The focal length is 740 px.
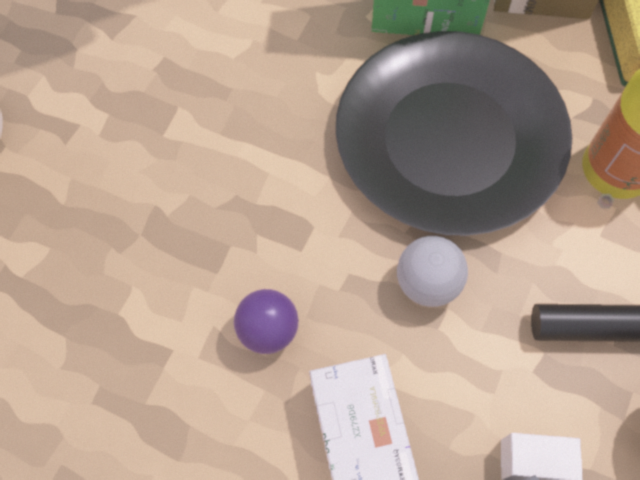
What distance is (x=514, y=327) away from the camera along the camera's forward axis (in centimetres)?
50.4

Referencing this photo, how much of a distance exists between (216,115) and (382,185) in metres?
0.143

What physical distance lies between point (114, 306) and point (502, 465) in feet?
0.917

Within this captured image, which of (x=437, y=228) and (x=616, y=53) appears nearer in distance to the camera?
(x=437, y=228)

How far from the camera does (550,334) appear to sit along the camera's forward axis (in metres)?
0.481

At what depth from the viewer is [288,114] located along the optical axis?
0.571 m

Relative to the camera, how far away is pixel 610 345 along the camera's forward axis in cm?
49.8

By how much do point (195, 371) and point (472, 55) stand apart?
1.040 feet

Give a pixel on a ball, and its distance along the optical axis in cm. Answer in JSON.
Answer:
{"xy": [266, 321], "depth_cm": 46.5}

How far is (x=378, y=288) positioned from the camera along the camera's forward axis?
516 mm

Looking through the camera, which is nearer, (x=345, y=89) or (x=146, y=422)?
(x=146, y=422)

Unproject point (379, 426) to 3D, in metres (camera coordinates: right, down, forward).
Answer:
(0.036, 0.112, 0.443)

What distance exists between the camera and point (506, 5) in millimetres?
597

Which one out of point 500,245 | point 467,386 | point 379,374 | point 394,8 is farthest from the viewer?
point 394,8

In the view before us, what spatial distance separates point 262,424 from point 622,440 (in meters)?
0.232

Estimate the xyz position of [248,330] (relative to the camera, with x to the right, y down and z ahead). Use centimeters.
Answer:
(-4.5, 5.7, 46.7)

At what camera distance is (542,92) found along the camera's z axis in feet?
1.826

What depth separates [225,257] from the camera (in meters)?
0.527
